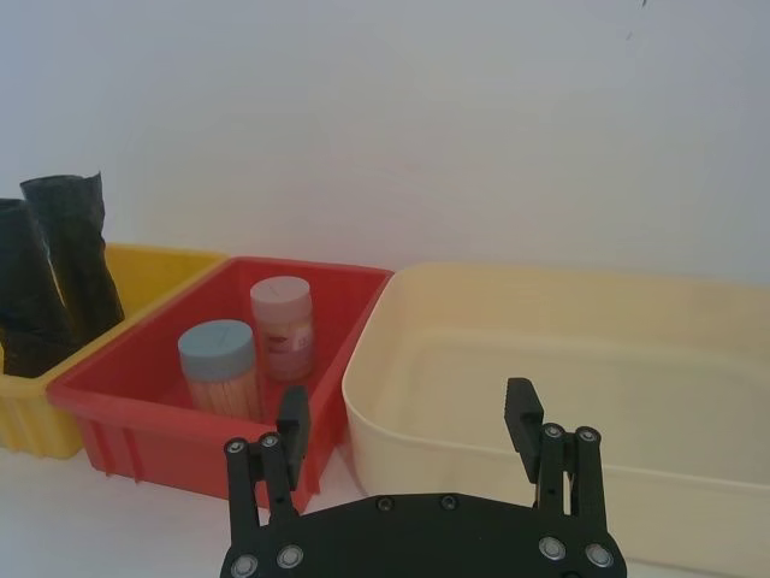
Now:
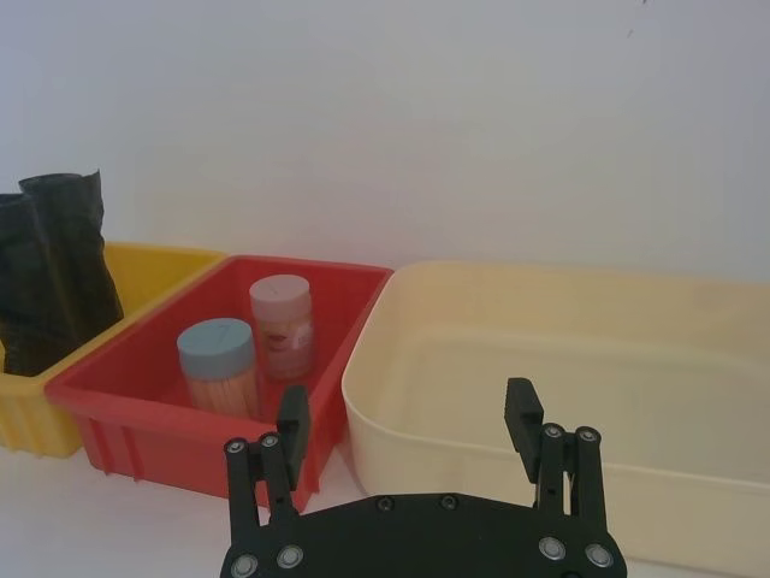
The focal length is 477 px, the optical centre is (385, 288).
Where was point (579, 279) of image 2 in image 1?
[578, 281]
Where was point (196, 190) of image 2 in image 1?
[197, 192]
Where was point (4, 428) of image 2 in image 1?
[5, 429]
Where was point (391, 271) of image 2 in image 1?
[391, 273]
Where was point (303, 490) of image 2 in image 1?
[303, 490]
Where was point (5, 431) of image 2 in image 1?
[6, 433]
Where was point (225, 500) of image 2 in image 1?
[225, 500]
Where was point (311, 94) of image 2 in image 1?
[310, 96]
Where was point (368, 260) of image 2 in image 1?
[368, 262]
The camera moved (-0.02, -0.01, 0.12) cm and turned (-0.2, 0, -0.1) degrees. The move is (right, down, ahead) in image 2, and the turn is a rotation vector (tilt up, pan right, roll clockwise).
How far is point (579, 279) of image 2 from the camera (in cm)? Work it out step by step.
Match in image 1: (578, 281)
Lens distortion: small
With the camera's turn undone = (578, 281) rotated by (0.2, 0, 0.1) degrees = (578, 280)
Shift in x = 578 − 579 = -1 px, too small to triangulate
Estimated depth ≈ 44.9 cm
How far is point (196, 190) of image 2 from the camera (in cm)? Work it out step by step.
Match in image 1: (197, 192)
Lens distortion: small
With the camera's turn undone = (197, 192) rotated by (0.2, 0, 0.1) degrees = (197, 190)
Shift in x = 197 − 196 = 1 px, too small to triangulate
Estimated depth ≈ 56.4 cm
